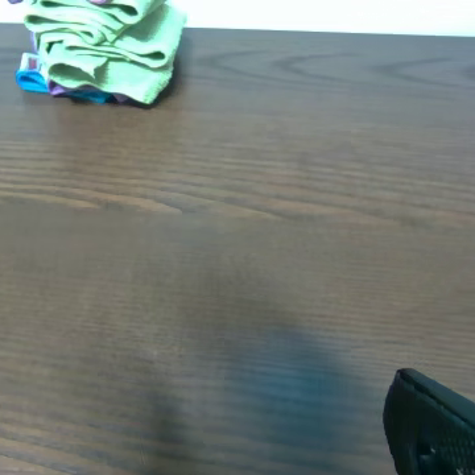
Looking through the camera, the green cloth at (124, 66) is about 396 millimetres away.
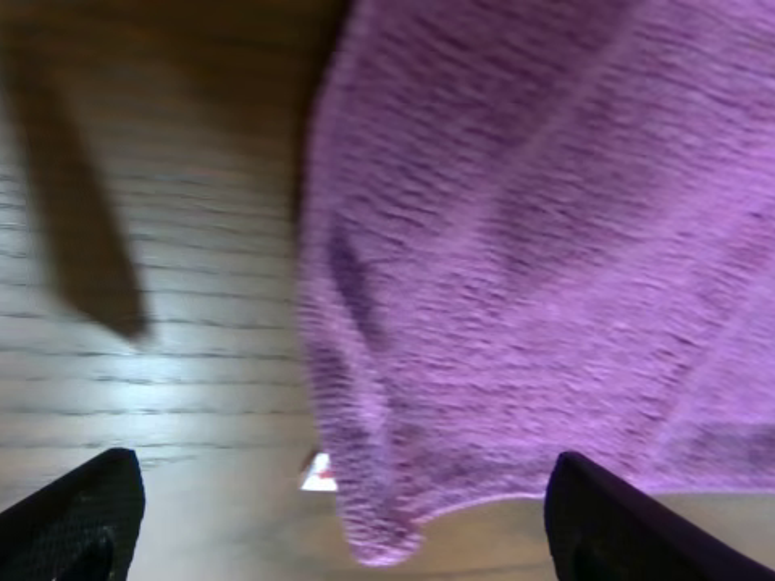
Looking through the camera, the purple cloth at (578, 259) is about 126 millimetres away.
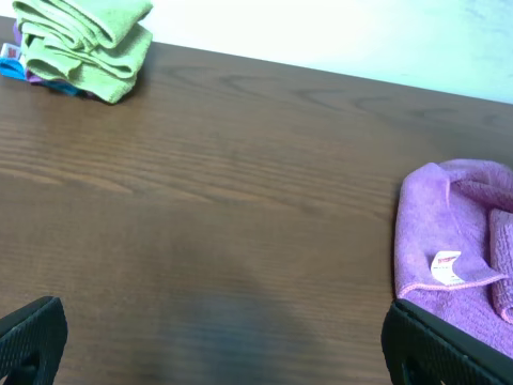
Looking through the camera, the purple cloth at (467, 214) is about 367 millimetres away.
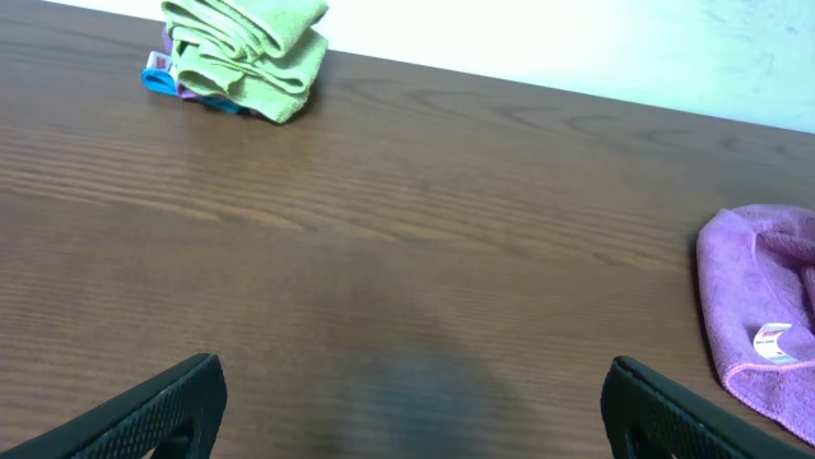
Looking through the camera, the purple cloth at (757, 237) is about 390 millimetres away.
